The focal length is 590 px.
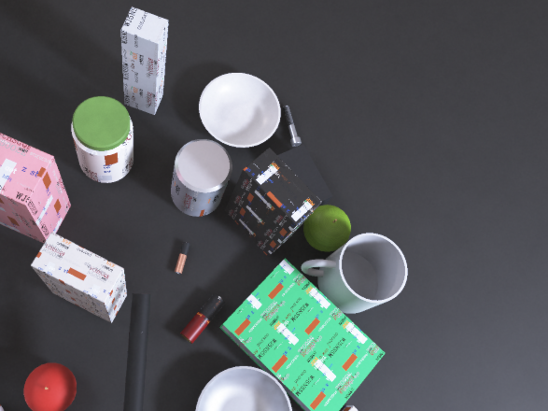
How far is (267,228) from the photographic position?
76.8 cm

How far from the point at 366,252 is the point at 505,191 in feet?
0.892

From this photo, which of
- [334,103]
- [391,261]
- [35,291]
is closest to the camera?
[35,291]

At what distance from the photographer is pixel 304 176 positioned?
85.5 cm

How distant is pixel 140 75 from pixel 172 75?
0.128m

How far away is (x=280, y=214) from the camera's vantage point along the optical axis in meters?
0.705

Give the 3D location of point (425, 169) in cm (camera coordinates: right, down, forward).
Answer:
(23.4, -5.6, 94.1)

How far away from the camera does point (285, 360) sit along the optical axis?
0.766 m

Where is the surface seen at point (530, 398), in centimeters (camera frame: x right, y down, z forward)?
(35.9, 27.1, 86.0)

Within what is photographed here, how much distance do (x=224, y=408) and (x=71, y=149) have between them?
416 mm

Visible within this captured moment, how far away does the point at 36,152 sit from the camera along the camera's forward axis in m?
0.635

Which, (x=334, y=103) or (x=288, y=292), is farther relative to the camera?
(x=334, y=103)

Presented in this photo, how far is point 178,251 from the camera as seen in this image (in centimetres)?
81.6

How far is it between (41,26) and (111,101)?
0.254 m

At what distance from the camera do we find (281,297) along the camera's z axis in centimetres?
79.0

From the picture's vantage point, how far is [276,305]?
78.5 centimetres

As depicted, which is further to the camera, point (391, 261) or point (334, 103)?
point (334, 103)
